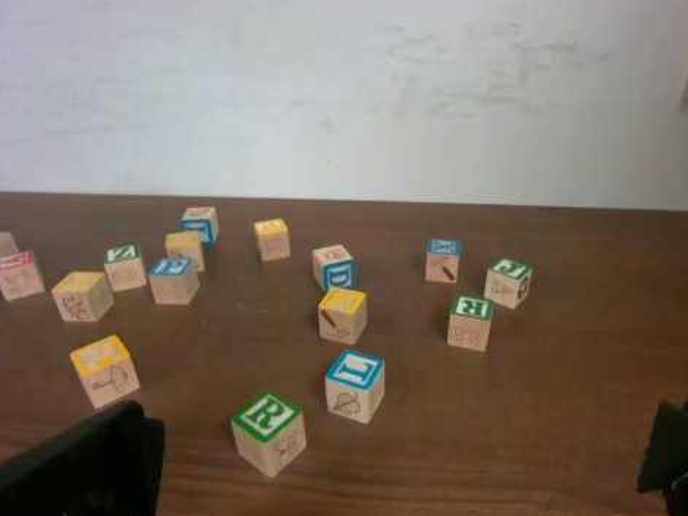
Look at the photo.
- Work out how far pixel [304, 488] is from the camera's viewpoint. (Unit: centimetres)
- 26.9 centimetres
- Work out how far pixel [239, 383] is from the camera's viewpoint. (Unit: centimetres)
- 35.1 centimetres
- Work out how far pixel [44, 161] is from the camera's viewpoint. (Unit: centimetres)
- 67.6 centimetres
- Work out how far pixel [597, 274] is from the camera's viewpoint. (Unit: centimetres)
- 46.9 centimetres
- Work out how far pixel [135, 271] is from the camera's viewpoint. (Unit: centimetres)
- 46.4 centimetres
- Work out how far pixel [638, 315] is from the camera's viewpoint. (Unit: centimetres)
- 40.6 centimetres
